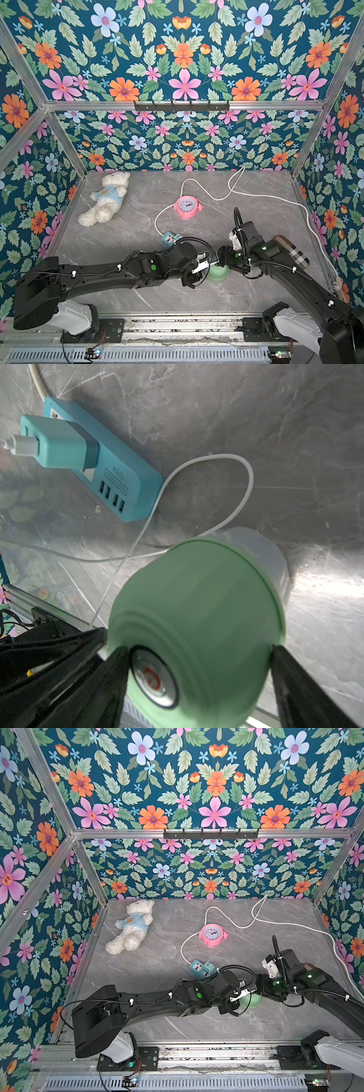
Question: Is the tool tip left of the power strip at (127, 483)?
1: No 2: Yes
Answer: 1

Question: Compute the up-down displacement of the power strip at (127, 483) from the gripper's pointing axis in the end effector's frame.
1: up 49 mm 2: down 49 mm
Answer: 1

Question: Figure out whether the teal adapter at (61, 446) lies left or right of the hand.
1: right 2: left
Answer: 2

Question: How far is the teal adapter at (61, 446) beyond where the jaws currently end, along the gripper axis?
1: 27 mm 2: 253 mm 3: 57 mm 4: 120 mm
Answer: 4

